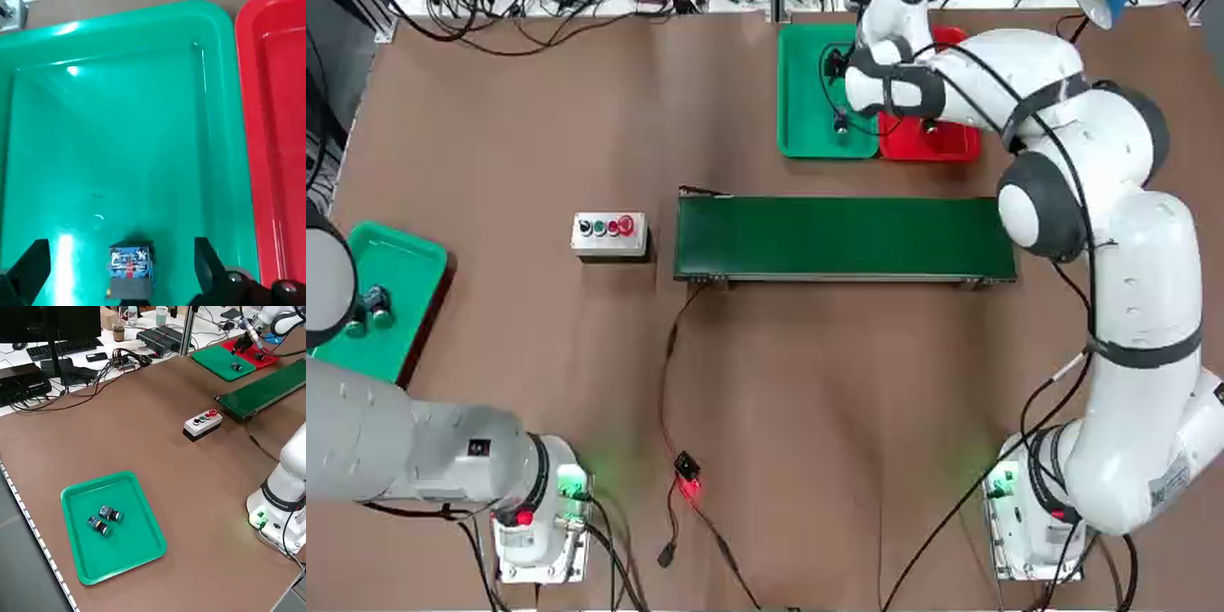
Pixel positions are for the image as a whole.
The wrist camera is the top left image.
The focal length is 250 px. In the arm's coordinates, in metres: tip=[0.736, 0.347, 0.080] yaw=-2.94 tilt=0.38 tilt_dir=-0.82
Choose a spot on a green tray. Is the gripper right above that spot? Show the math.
Green tray: at (9, 165)
Where the gripper would land: (144, 230)
Offset right in the picture: about -0.145 m
Offset up in the picture: about 0.064 m
Picture right, in the arm's axes = (cos(yaw), sin(yaw)) = (cos(-2.94), sin(-2.94)) = (-0.980, -0.200)
Picture up, in the arm's axes = (-sin(yaw), cos(yaw)) = (0.200, -0.980)
Move = offset right * picture right + offset up * picture up = -0.145 * (-0.980, -0.200) + 0.064 * (0.200, -0.980) = (0.155, -0.034) m
New position = tip + move = (0.736, 0.347) + (0.155, -0.034) = (0.891, 0.313) m
Distance to move = sqrt(0.155^2 + (-0.034)^2) = 0.159 m
Lined up (within 0.02 m)? 0.159 >= 0.02, so no
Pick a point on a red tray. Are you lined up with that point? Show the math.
Red tray: at (296, 127)
Where the gripper would land: (144, 230)
Offset right in the picture: about 0.134 m
Offset up in the picture: about 0.086 m
Picture right, in the arm's axes = (cos(yaw), sin(yaw)) = (cos(-2.94), sin(-2.94)) = (-0.980, -0.200)
Picture up, in the arm's axes = (-sin(yaw), cos(yaw)) = (0.200, -0.980)
Move = offset right * picture right + offset up * picture up = 0.134 * (-0.980, -0.200) + 0.086 * (0.200, -0.980) = (-0.114, -0.111) m
New position = tip + move = (0.736, 0.347) + (-0.114, -0.111) = (0.622, 0.236) m
Distance to move = sqrt((-0.114)^2 + (-0.111)^2) = 0.159 m
Lined up (within 0.02 m)? 0.159 >= 0.02, so no
